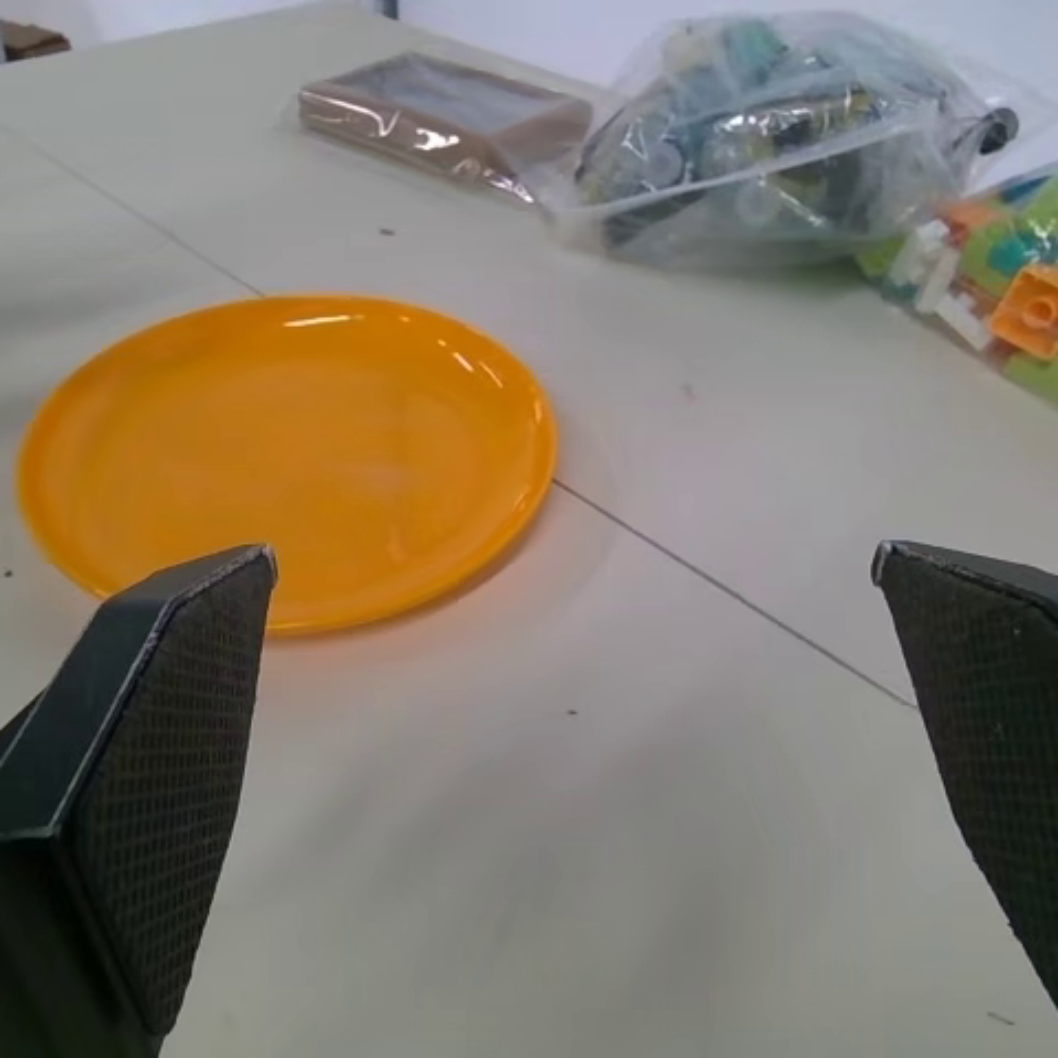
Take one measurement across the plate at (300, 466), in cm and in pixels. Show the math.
Physical span: about 20.0 cm
Endpoints: (16, 466), (556, 466)
Span in pixels = 556 - 16 = 540 px
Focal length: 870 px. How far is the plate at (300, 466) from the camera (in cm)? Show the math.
Distance = focal length * physical span / span in pixels = 870 * 20.0 / 540 = 32.2 cm
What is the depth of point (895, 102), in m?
0.411
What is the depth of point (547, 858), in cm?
22.8
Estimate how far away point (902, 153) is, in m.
0.406
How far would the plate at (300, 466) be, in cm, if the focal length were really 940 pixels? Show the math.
Distance = focal length * physical span / span in pixels = 940 * 20.0 / 540 = 34.8 cm
